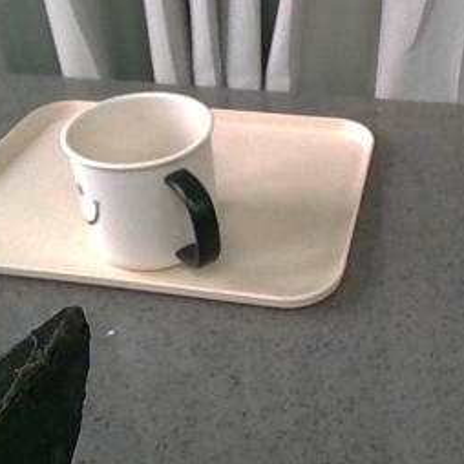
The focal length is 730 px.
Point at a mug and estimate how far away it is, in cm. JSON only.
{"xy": [121, 189], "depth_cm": 42.5}
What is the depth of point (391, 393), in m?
0.39
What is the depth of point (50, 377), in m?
0.09
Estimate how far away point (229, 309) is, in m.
0.44
